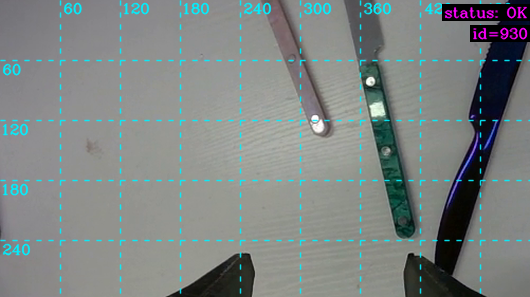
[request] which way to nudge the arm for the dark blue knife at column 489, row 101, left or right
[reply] right
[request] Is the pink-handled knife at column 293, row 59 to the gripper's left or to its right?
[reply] left
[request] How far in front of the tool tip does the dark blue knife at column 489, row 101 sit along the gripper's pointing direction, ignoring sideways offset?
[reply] 5.0 in
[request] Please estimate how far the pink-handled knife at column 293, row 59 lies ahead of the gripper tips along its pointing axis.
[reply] 7.1 in
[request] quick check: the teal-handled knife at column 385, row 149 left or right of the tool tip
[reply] right
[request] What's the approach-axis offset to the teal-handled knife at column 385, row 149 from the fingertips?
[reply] 4.7 in
